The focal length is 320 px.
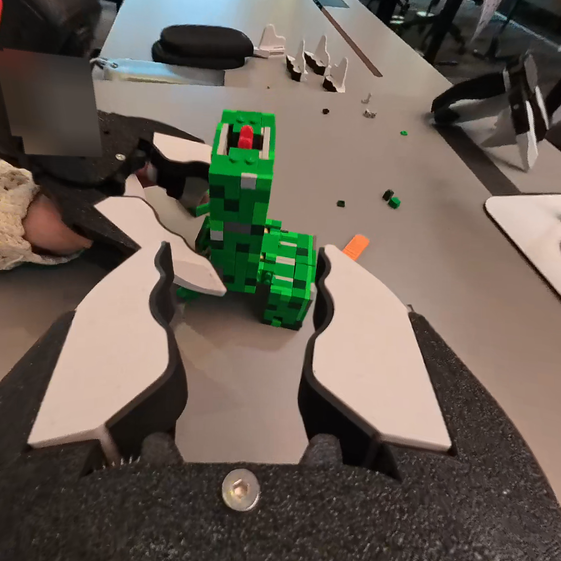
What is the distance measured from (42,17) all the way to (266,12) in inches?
40.35

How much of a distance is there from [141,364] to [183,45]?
2.301ft

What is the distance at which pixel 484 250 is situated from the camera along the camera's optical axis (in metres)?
0.380

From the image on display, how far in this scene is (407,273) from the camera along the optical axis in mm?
338

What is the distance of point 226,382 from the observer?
237 mm

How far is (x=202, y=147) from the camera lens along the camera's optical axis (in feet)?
0.786

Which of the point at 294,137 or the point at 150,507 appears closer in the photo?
the point at 150,507

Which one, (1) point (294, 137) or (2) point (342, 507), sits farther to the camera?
(1) point (294, 137)

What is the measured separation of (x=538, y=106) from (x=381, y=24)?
0.686m

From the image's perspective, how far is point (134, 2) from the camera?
800mm

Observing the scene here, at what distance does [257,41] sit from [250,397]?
0.841 meters

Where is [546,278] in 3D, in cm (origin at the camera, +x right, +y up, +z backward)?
(27.1, 0.3, -36.9)

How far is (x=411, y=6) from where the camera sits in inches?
154.57

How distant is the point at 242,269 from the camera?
0.211 metres

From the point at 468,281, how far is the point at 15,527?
0.378 metres

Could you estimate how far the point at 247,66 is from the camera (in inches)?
25.49

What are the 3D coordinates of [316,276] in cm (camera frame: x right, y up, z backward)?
(1.3, 0.2, -12.9)

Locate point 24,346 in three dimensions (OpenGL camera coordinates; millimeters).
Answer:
(-194, -49, -220)

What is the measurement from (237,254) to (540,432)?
10.26 inches

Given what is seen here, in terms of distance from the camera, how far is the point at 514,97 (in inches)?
18.12
